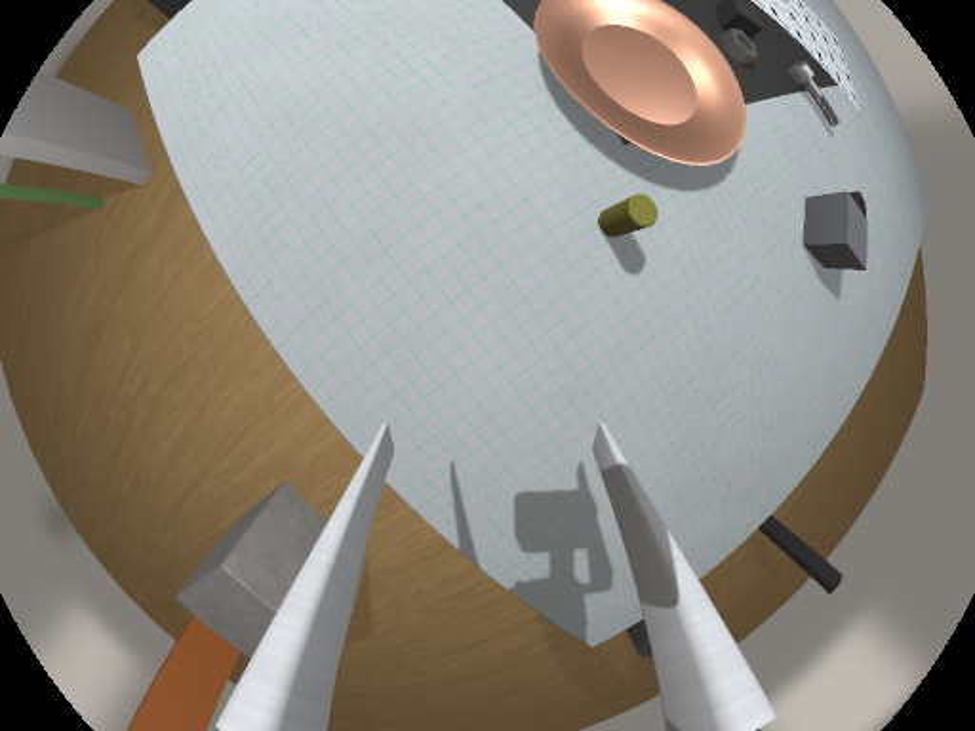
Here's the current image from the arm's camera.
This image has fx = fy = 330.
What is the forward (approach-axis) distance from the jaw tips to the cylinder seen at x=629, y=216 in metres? Along the tool axis, the cylinder seen at x=629, y=216 sits beyond the tool tip by 0.072 meters.
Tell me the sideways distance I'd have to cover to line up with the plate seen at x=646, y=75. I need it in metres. Lining my fingers up with the plate seen at x=646, y=75 takes a sideways move of 0.109 meters to the right.
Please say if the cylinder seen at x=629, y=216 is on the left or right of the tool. In this image, the cylinder seen at x=629, y=216 sits on the gripper's right.
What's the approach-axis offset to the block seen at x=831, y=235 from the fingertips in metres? The fingertips would draw even with the block seen at x=831, y=235 after a forward move of 0.103 meters.
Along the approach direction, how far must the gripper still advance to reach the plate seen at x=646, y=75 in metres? Counting only the direction the gripper points, the plate seen at x=646, y=75 is ahead of the jaw tips by 0.139 meters.
